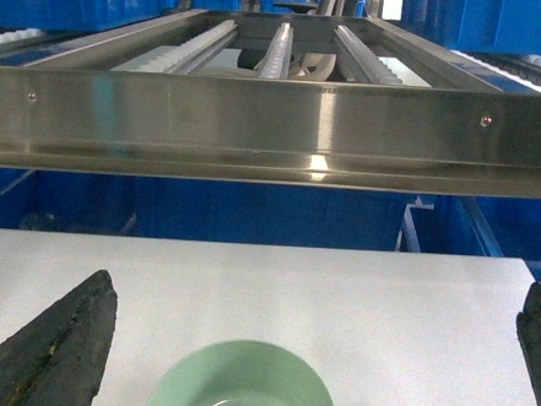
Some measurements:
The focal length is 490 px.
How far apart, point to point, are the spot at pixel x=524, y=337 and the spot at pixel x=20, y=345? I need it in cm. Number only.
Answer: 9.2
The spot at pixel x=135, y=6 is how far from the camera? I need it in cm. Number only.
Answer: 101.8
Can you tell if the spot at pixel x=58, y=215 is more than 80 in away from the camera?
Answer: No.
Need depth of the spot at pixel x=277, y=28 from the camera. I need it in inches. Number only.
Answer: 46.3
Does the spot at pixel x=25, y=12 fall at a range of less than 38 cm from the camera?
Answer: No.
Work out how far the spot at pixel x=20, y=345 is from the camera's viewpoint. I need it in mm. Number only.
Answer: 78
